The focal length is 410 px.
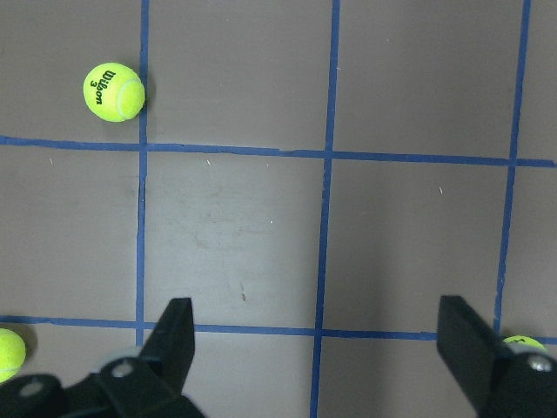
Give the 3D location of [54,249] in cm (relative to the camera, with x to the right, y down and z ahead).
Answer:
(-30.4, 5.5, 53.4)

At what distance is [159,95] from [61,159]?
152 mm

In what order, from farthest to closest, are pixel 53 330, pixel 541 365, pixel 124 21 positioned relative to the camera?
pixel 53 330
pixel 124 21
pixel 541 365

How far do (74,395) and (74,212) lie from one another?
48.9 centimetres

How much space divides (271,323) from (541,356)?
0.467 m

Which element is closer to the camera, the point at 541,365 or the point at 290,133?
the point at 541,365

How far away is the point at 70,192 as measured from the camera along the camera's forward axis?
52.8 centimetres

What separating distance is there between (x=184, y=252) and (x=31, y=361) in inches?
10.11

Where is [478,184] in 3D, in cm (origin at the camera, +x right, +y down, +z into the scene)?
(25.1, -3.0, 53.1)

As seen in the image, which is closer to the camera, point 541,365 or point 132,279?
point 541,365

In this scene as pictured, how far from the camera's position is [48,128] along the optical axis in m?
0.520

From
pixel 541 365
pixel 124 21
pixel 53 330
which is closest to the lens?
pixel 541 365

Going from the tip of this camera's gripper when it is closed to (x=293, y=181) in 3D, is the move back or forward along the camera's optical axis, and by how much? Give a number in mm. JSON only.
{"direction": "forward", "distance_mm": 369}

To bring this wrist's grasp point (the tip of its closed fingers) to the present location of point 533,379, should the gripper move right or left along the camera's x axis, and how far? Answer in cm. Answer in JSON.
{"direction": "right", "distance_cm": 4.5}

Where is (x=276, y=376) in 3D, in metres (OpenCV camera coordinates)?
(-0.013, 0.229, 0.550)

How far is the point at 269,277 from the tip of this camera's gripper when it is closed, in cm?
38.5

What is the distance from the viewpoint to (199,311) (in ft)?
1.778

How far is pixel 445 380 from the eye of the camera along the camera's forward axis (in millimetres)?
552

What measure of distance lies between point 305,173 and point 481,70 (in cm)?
26.0

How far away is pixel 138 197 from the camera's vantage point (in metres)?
0.529

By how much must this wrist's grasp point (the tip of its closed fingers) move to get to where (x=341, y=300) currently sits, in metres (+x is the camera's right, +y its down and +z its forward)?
(0.063, 0.085, 0.383)

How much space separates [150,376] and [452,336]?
0.093 metres

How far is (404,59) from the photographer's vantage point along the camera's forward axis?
51.7 cm

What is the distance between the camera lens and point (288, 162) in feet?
1.727

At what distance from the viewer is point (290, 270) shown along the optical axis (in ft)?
1.766

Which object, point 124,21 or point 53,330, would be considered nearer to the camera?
point 124,21

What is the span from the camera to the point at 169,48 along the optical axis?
1.685 feet
